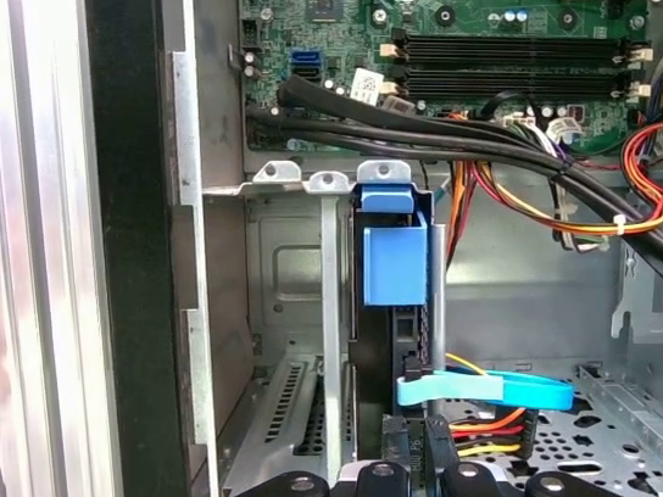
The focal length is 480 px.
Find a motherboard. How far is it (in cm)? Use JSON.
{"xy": [458, 23], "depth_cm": 28.6}
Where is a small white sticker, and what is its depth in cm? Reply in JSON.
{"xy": [367, 84], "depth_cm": 22.2}
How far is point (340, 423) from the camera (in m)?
0.170
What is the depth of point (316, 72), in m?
0.281
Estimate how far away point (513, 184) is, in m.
0.319
